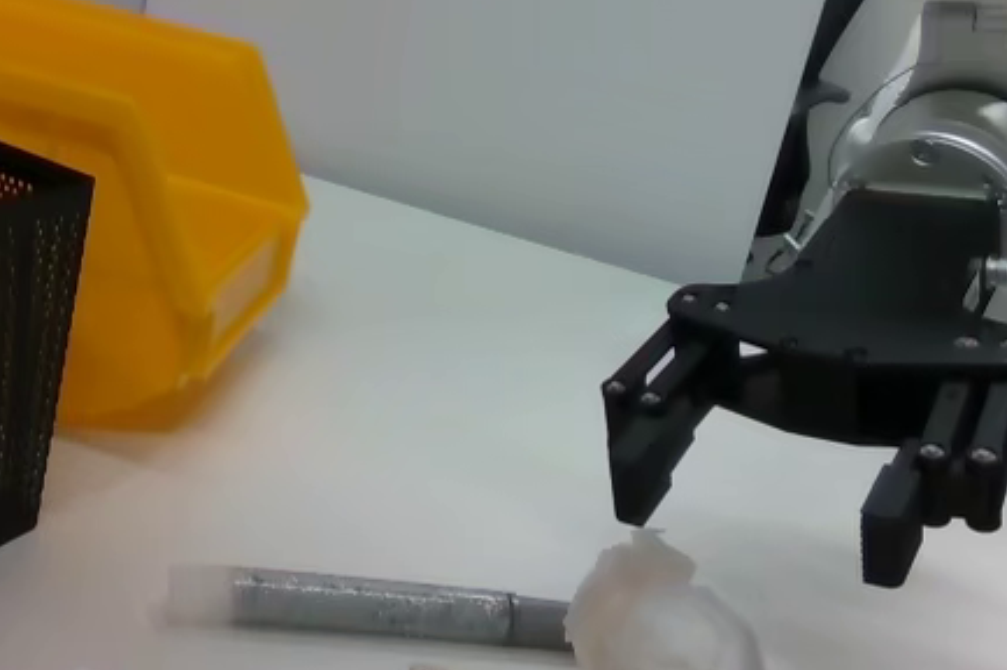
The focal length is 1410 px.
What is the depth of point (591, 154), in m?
0.857
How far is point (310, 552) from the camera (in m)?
0.441
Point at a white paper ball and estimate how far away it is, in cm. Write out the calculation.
Location: (670, 647)
Edge pixels: (566, 633), (754, 633)
Apparent size = 754 - 566 = 188 px
Physical size ~ 4.9 cm
Distance from the camera = focal length * physical size / apparent size = 1410 * 4.9 / 188 = 36.8 cm
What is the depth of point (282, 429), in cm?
52.0
